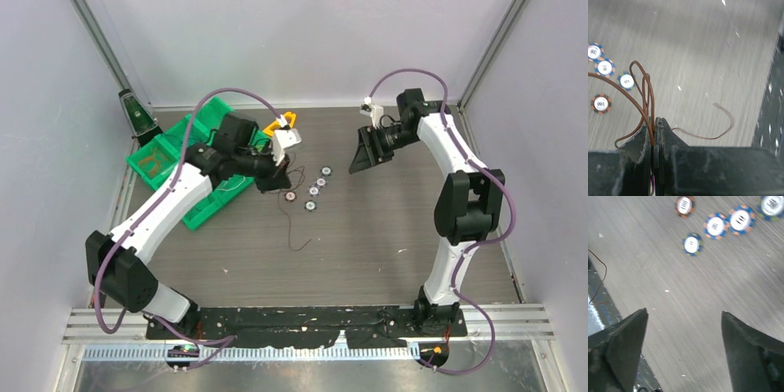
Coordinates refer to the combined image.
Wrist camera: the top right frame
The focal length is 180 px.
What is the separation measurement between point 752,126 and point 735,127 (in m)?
0.042

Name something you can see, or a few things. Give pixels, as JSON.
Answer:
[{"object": "dark brown cable", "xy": [588, 75]}]

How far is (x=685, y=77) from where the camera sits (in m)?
0.386

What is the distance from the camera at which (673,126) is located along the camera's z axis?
1.218 feet

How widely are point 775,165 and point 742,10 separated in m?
0.468

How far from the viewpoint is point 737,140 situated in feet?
1.328

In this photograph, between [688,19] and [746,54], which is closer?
[688,19]

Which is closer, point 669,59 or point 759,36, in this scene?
point 669,59

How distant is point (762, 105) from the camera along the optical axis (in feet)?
1.404

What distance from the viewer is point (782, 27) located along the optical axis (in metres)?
0.457

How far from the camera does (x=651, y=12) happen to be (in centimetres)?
37.8

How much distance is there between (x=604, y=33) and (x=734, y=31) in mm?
290

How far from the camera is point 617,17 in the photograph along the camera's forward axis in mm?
358

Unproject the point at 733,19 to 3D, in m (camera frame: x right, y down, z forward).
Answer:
(0.107, -0.181, 0.426)

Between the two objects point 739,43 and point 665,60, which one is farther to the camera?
point 739,43

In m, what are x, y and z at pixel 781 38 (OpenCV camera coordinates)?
(0.221, -0.141, 0.453)

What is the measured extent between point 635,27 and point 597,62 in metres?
0.110

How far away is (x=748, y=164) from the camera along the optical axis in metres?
0.034
